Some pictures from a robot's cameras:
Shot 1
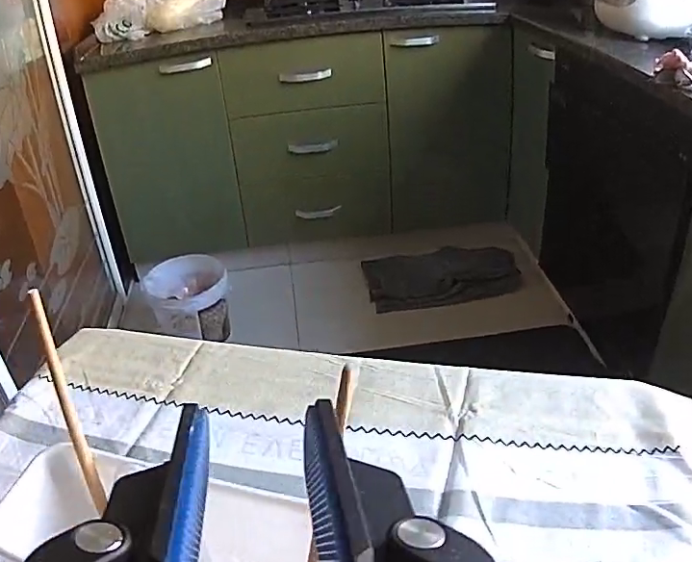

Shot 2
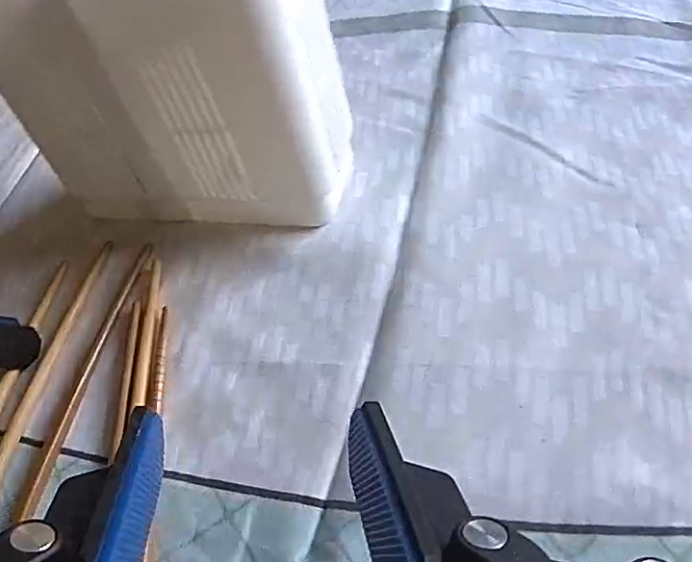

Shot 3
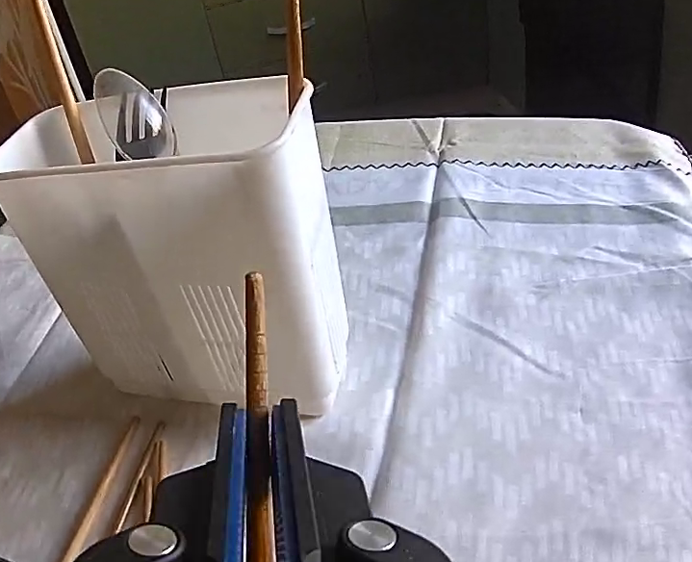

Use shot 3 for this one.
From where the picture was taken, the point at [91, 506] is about 26.5 cm away.
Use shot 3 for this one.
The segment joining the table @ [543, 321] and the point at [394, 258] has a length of 10.6 cm.
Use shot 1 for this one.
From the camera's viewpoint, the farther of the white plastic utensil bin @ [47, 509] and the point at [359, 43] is the point at [359, 43].
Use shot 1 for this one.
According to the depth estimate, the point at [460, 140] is 178.0 cm from the camera.
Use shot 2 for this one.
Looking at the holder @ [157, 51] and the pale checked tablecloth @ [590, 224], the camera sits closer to the holder.
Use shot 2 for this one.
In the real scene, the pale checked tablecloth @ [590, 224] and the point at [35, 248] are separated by 26.8 cm, point to point.
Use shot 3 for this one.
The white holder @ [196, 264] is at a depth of 22.9 cm.
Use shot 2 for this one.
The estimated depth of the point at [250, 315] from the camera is 22.9 cm.
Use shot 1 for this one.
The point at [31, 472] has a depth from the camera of 22.6 cm.
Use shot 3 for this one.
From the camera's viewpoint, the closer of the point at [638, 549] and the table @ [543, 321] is the point at [638, 549].
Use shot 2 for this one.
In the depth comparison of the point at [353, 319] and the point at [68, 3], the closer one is the point at [68, 3].
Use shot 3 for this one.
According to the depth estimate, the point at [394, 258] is 38.0 cm from the camera.
